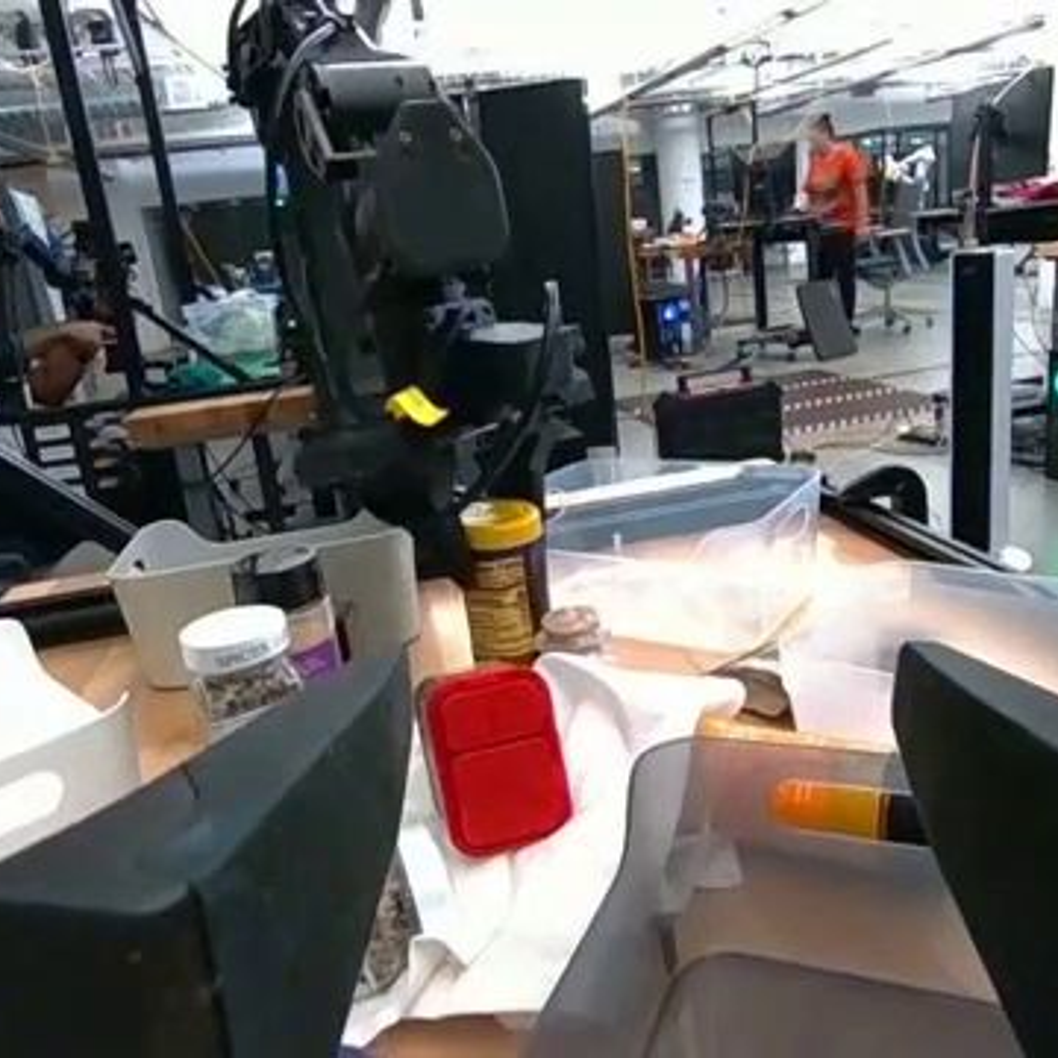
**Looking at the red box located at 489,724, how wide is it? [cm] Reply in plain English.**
I'd say 4.9 cm.

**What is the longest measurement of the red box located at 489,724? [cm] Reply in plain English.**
I'd say 6.9 cm.

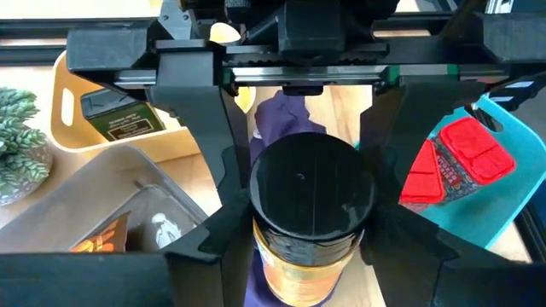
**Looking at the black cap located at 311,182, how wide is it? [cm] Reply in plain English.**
I'd say 4.1 cm.

